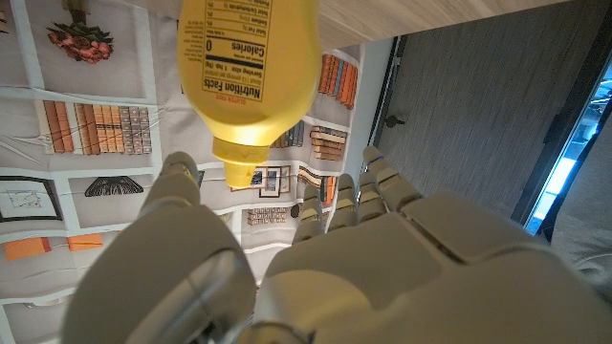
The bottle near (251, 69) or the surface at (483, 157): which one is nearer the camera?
the bottle near (251, 69)
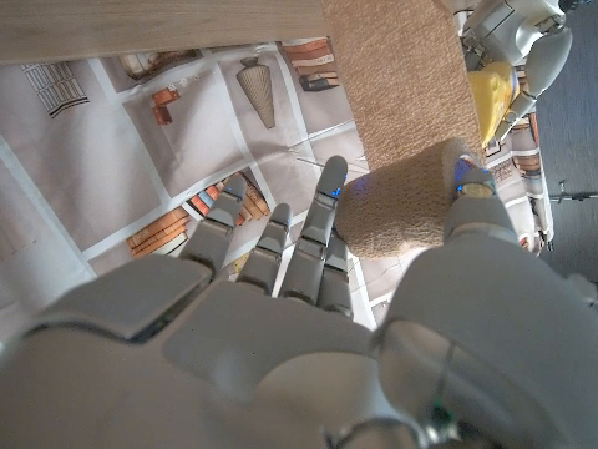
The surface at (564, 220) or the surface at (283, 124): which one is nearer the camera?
the surface at (283, 124)
